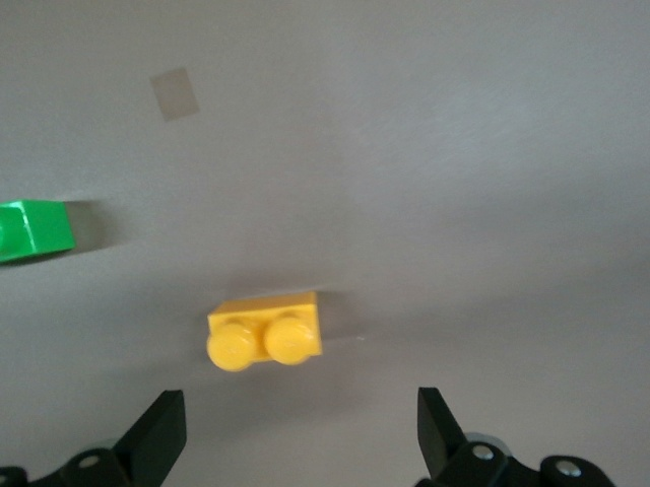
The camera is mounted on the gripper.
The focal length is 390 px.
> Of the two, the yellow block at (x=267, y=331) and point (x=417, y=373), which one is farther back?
Point (x=417, y=373) is further away.
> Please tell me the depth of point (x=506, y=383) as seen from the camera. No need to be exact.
28 cm, roughly.
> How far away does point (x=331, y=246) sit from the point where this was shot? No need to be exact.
Around 26 cm.
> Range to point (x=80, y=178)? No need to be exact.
It's about 25 cm away.
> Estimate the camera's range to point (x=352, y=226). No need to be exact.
It's 26 cm away.
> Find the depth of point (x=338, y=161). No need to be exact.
Maybe 26 cm.
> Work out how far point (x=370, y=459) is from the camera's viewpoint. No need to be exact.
The depth is 28 cm.
